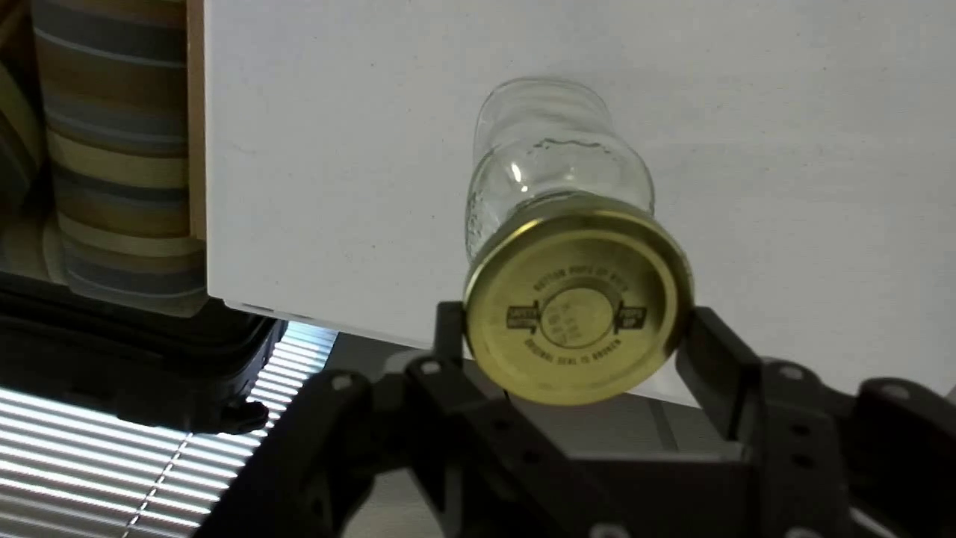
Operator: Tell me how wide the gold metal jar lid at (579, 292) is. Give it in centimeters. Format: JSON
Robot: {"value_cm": 6.5}
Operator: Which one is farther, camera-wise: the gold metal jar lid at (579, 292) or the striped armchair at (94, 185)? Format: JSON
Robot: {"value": "striped armchair"}
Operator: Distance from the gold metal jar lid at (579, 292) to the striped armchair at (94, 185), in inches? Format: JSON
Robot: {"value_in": 17.2}
